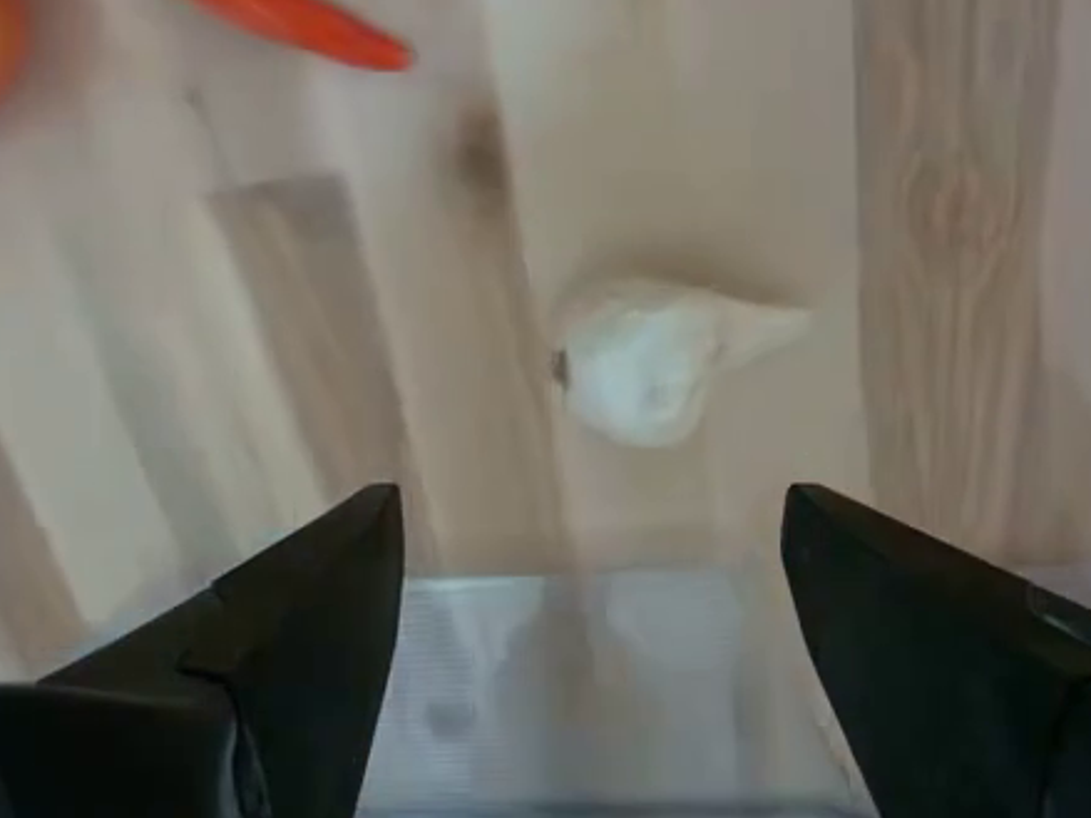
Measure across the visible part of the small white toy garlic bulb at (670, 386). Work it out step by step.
True span ≈ 4.0 cm
Endpoints: (658, 447), (691, 286)
Span in pixels = sqrt((691 - 658)^2 + (447 - 286)^2) = 164 px
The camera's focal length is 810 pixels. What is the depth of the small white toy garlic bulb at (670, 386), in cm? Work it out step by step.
Depth = focal length * true span / span in pixels = 810 * 4.0 / 164 = 19.8 cm
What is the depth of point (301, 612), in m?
0.071
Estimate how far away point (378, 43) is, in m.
0.195
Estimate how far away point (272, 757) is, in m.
0.066
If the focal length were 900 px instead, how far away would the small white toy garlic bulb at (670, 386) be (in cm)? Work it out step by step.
Depth = focal length * true span / span in pixels = 900 * 4.0 / 164 = 22.0 cm
